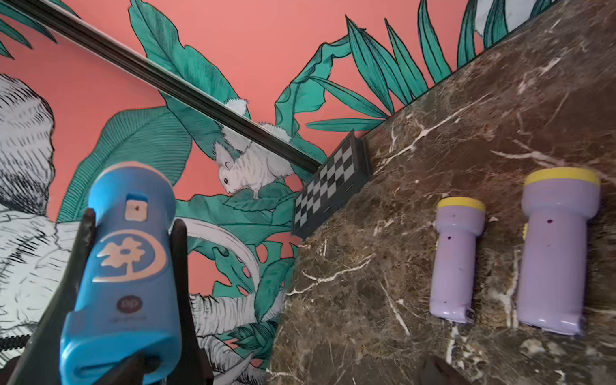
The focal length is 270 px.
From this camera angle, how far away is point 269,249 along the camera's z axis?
71.5cm

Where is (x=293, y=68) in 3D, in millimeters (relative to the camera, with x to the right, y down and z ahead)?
(-34, -241, 592)

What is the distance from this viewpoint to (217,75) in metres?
0.652

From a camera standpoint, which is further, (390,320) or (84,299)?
(390,320)

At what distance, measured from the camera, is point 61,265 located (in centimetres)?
48.2

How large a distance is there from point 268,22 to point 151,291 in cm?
53.8

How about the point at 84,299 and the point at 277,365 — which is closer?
the point at 84,299

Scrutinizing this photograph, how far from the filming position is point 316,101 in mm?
650

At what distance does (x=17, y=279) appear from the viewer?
443 millimetres

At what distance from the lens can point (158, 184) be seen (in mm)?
141

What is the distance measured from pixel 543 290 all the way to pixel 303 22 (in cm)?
49.1

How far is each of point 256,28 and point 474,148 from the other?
42.4 cm

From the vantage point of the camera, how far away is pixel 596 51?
299 mm

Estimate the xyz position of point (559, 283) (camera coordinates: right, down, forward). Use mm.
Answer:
(186, 64, 220)

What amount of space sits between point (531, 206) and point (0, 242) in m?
0.785

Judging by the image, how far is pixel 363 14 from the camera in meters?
0.477

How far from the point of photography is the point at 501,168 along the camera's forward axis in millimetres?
325

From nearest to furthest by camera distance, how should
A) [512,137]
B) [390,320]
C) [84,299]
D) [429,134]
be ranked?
[84,299] → [512,137] → [390,320] → [429,134]

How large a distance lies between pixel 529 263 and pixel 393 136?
321 mm

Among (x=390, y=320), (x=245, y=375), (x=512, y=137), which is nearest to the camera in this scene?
(x=512, y=137)

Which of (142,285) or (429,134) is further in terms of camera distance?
(429,134)

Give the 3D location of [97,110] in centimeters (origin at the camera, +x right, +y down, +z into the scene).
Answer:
(-48.0, -17.5, 58.6)

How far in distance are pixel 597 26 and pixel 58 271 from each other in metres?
0.842
